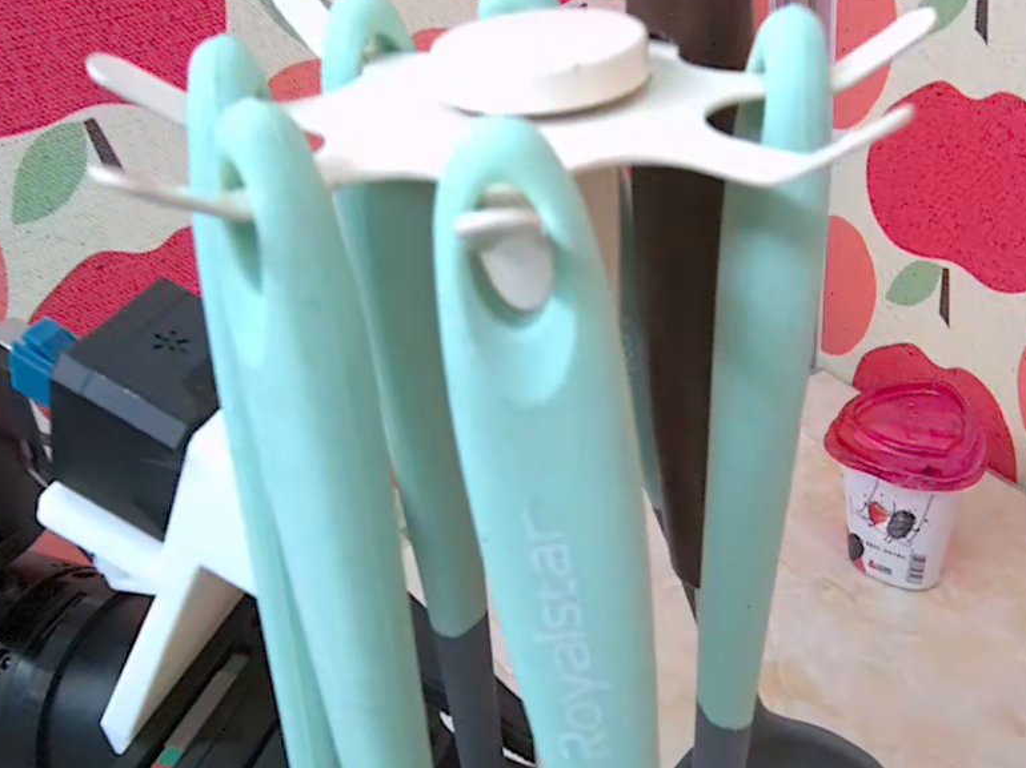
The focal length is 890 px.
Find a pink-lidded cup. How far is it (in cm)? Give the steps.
Position in the image: (901, 439)
Opposite edges: (844, 500), (984, 471)
Size in the image = √((984 - 844)² + (500 - 471)²) = 143 px
Real size ≈ 8.5 cm
Distance from the camera = focal length × real size / size in the image = 890 × 8.5 / 143 = 52.9 cm
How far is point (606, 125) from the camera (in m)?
0.102
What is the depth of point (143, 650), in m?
0.173
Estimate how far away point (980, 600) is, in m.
0.592
